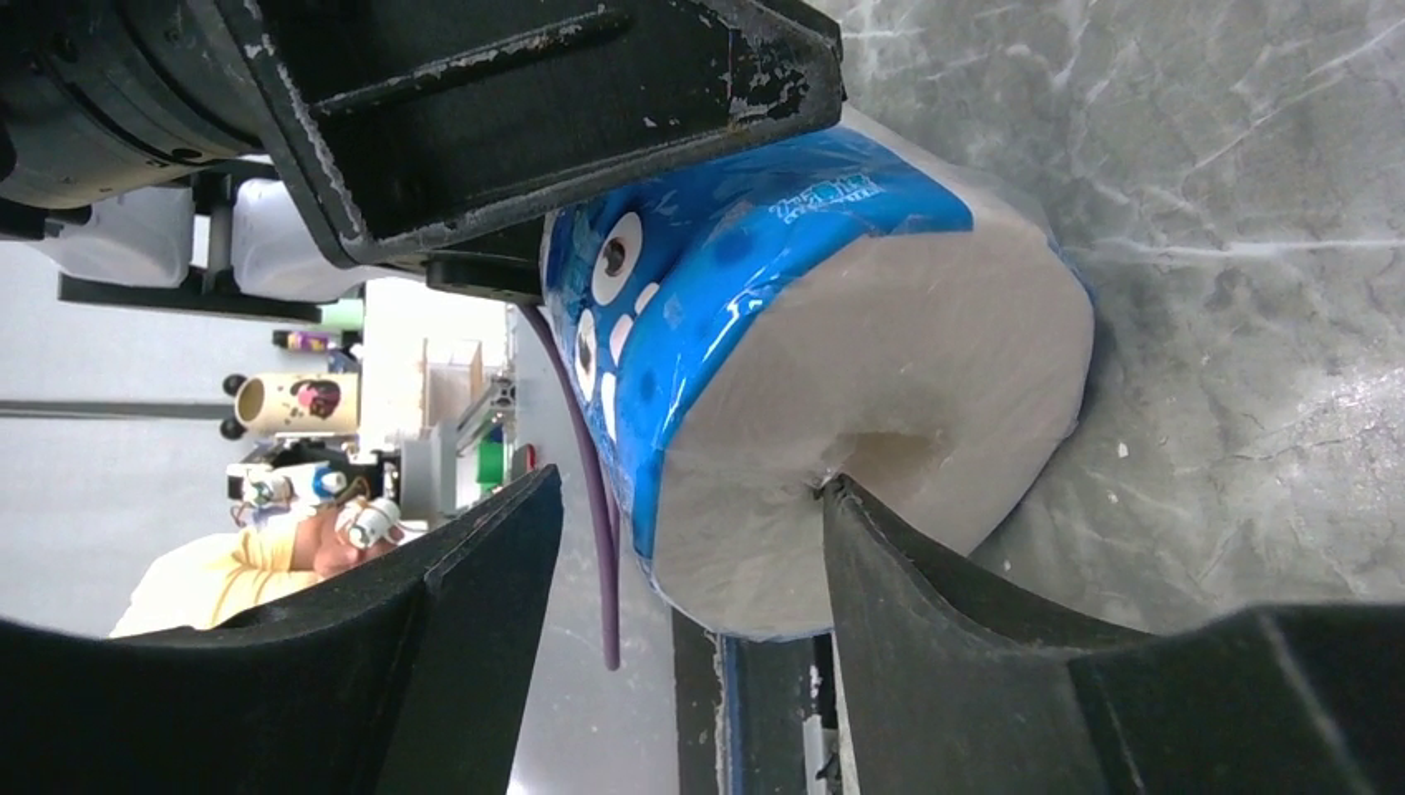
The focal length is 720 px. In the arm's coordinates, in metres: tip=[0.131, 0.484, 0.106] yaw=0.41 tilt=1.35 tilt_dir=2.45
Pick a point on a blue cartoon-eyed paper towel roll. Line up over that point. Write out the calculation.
Blue cartoon-eyed paper towel roll: at (822, 310)
Spot straight below the gripper: (687, 484)
Gap right in the picture ≈ 0.042 m
Gap up in the picture ≈ 0.026 m
Picture right, in the arm's axes = (cos(yaw), sin(yaw)) = (cos(0.41), sin(0.41)) = (0.917, 0.399)
Picture up, in the arm's axes = (-sin(yaw), cos(yaw)) = (-0.399, 0.917)
Move = gap right × picture right + gap up × picture up = 0.042 × (0.917, 0.399) + 0.026 × (-0.399, 0.917) = (0.028, 0.041) m
Target = tip + move = (0.131, 0.484) + (0.028, 0.041) = (0.159, 0.525) m
Length of the move = √(0.028² + 0.041²) = 0.050 m
Lined up before the move (within 0.02 m)? 0.050 ≥ 0.02, so no
